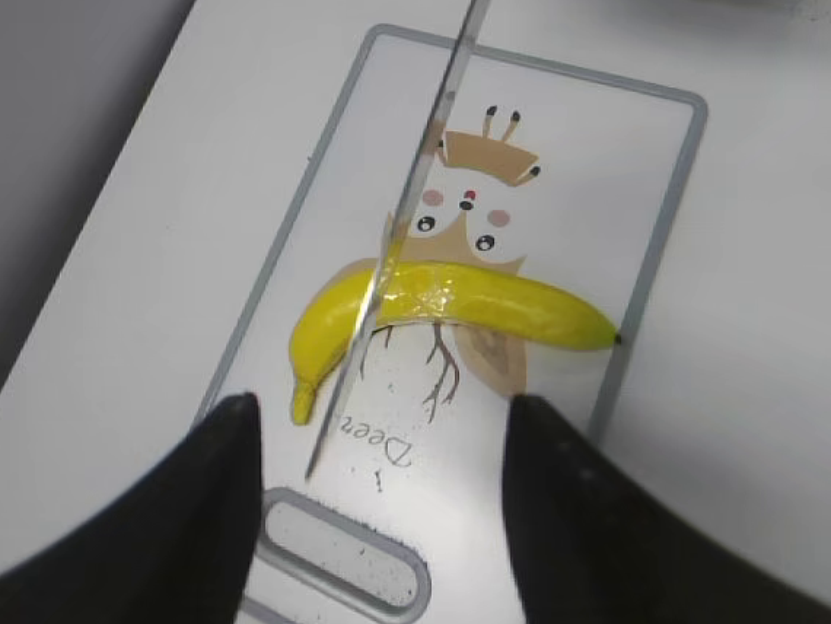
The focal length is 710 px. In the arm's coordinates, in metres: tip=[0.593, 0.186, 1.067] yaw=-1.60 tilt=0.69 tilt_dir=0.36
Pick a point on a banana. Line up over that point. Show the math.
Banana: pixel (454, 293)
Going straight down, the gripper lands at: (534, 461)
Offset right in the picture ≈ -0.034 m
Offset up in the picture ≈ 0.085 m
Picture right, in the arm's axes = (cos(yaw), sin(yaw)) = (cos(-1.60), sin(-1.60)) = (-0.029, -1.000)
Picture up, in the arm's axes = (-sin(yaw), cos(yaw)) = (1.000, -0.029)
Move = offset right * picture right + offset up * picture up = -0.034 * (-0.029, -1.000) + 0.085 * (1.000, -0.029) = (0.086, 0.032) m
Target = tip + move = (0.593, 0.186) + (0.086, 0.032) = (0.679, 0.218) m
Distance to move = sqrt(0.086^2 + 0.032^2) = 0.092 m
Lined up before moving (within 0.02 m)? 0.092 >= 0.02, so no
